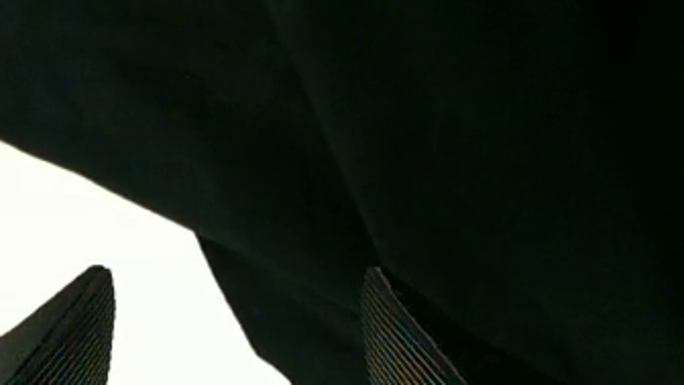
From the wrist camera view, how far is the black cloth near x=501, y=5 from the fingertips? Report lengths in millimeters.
~86 mm

